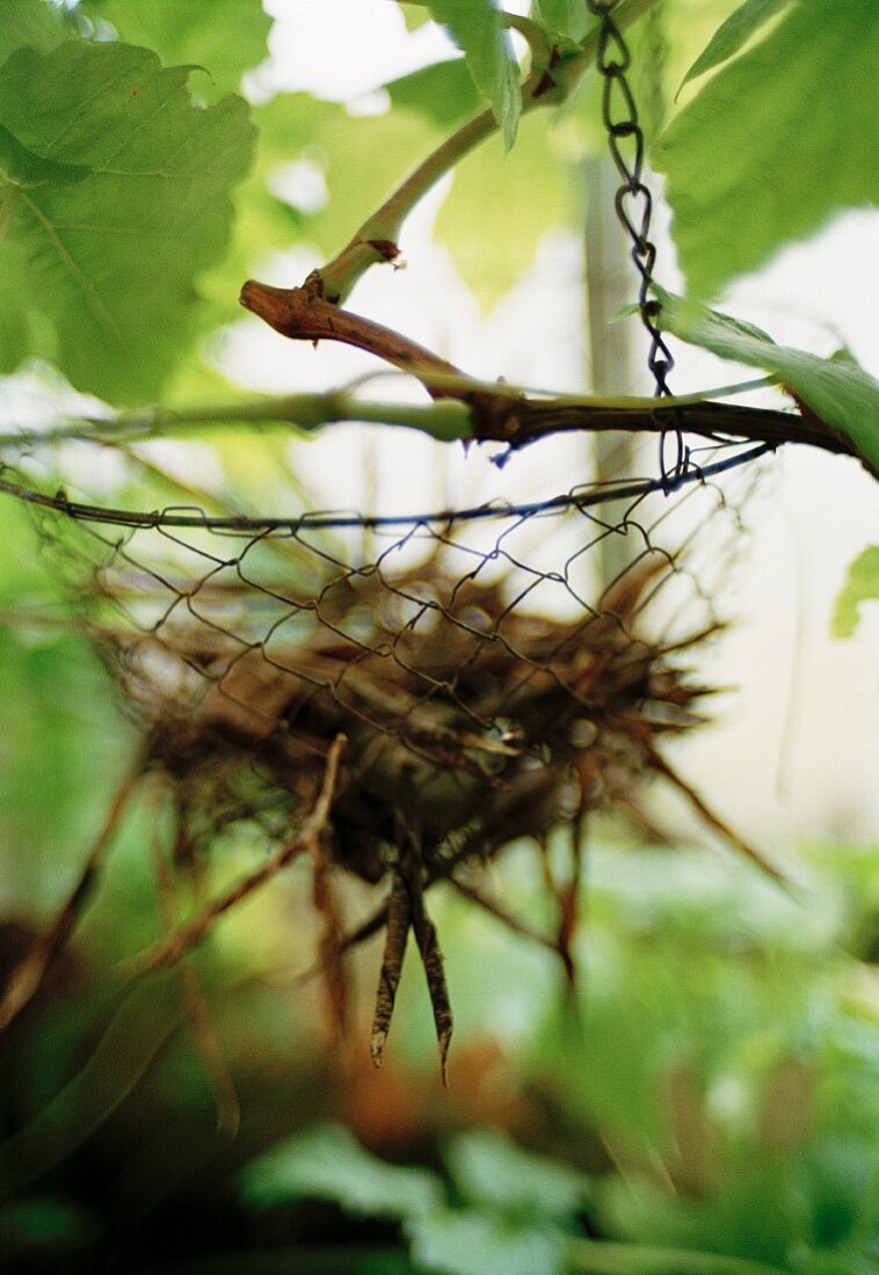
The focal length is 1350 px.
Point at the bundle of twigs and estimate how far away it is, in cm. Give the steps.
Pixel: (412, 738)
Edge pixels: (152, 769), (703, 692)
Size in the image = sqrt((703 - 152)^2 + (769 - 692)^2) = 556 px
True size ≈ 24.0 cm
Distance = focal length * true size / size in the image = 1350 * 24.0 / 556 = 58.3 cm
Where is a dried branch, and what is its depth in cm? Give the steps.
Pixel: (511, 402)
Edge pixels: (241, 300), (854, 453)
Size in the image = sqrt((854 - 241)^2 + (453 - 300)^2) = 632 px
True size ≈ 20.9 cm
Distance = focal length * true size / size in the image = 1350 * 20.9 / 632 = 44.6 cm
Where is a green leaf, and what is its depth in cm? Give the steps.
Pixel: (792, 366)
Edge pixels: (654, 290), (877, 422)
Size in the image = sqrt((877 - 654)^2 + (422 - 290)^2) = 259 px
True size ≈ 8.3 cm
Distance = focal length * true size / size in the image = 1350 * 8.3 / 259 = 43.3 cm
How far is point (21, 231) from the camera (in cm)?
53.8
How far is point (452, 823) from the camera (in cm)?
57.2
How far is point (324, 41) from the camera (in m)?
0.709
